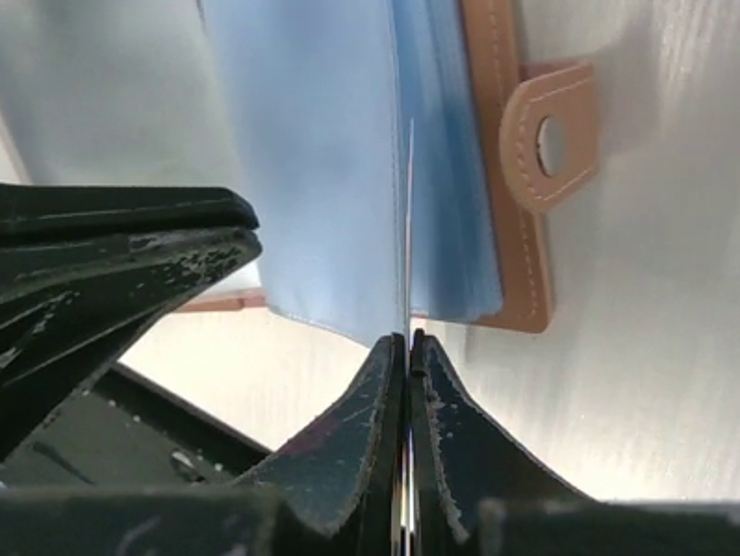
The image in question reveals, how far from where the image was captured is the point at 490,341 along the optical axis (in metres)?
0.186

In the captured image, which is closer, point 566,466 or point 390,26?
point 390,26

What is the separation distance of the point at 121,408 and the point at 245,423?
0.263 ft

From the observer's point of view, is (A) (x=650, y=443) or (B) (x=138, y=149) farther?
(B) (x=138, y=149)

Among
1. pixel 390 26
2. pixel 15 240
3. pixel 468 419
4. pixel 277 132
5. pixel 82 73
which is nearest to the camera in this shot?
pixel 468 419

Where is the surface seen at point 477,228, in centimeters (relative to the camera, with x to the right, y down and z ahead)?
(2.5, -1.1, 16.5)

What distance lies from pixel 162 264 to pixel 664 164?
101mm

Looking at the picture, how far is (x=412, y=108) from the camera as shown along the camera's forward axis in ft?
0.525

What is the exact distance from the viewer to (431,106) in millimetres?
158

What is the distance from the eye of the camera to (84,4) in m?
0.209

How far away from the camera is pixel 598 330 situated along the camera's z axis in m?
0.166

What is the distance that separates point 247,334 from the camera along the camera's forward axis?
0.250 metres

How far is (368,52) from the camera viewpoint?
160 millimetres

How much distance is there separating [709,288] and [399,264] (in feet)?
0.232

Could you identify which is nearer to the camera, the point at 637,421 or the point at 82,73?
the point at 637,421

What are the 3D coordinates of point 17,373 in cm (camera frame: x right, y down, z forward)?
(-7.2, 2.0, 15.6)

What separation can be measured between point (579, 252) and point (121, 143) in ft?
0.465

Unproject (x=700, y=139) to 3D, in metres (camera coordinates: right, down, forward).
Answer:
(0.064, -0.027, 0.135)

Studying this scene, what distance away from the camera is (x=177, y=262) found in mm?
146

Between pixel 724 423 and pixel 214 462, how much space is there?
20.2cm

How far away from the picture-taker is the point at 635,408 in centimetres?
16.9

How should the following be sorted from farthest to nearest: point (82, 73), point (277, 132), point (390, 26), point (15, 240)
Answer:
point (82, 73)
point (277, 132)
point (390, 26)
point (15, 240)

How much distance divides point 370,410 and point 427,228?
7.8cm
